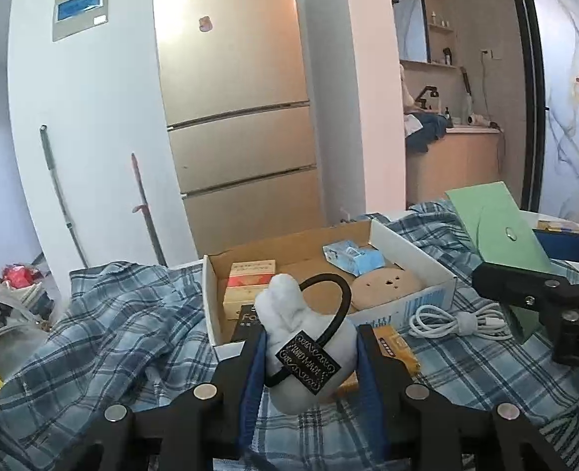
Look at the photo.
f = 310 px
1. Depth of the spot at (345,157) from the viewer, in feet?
4.8
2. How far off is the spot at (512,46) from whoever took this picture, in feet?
4.3
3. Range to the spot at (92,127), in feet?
4.1
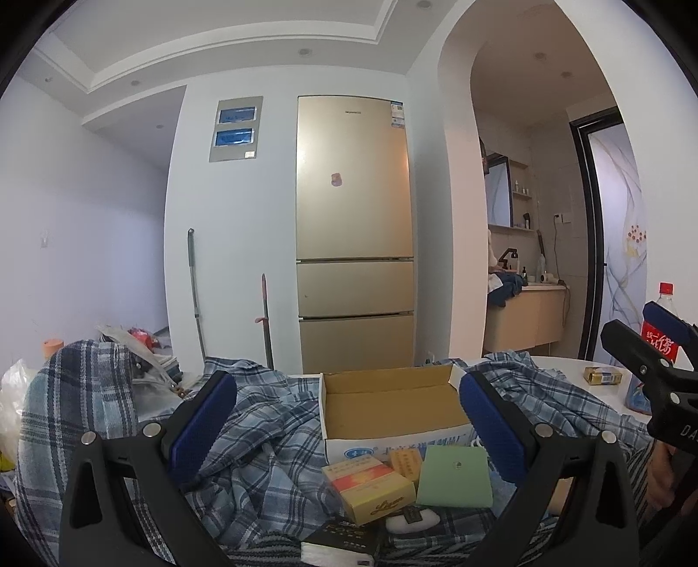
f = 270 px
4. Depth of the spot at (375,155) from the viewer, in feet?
3.6
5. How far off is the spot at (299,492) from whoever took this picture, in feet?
0.6
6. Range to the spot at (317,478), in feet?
0.8
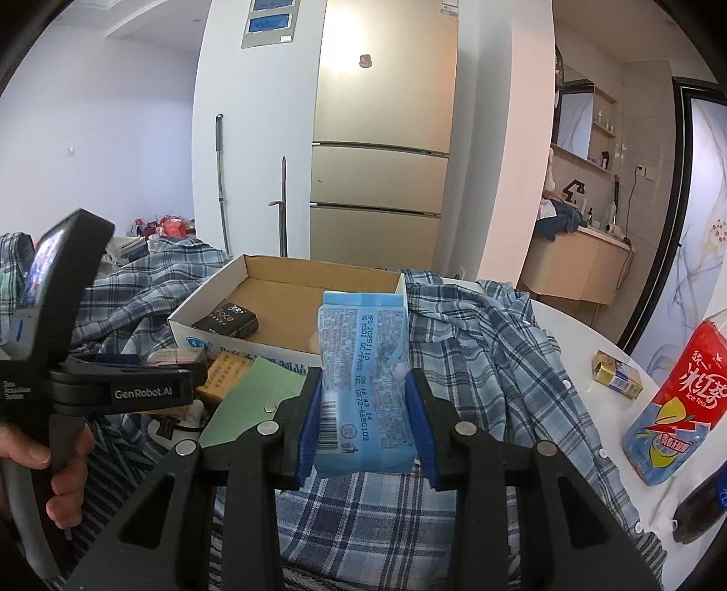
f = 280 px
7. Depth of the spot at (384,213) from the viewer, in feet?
3.4
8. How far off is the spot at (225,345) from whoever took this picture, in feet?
0.8
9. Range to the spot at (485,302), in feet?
1.1
